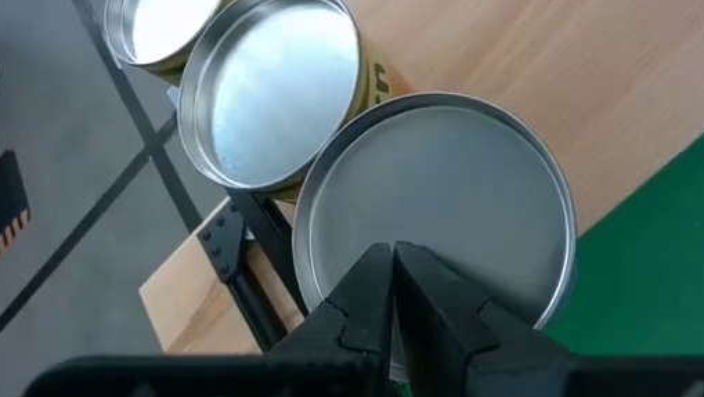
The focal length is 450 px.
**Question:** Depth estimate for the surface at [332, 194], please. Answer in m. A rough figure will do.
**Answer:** 0.12

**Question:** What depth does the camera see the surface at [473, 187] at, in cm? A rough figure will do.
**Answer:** 11

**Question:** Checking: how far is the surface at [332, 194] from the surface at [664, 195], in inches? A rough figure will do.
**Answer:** 11

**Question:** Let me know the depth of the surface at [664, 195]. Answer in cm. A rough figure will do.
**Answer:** 29

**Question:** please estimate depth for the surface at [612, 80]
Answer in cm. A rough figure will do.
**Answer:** 18

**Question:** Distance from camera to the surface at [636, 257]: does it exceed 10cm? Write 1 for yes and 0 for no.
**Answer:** 1

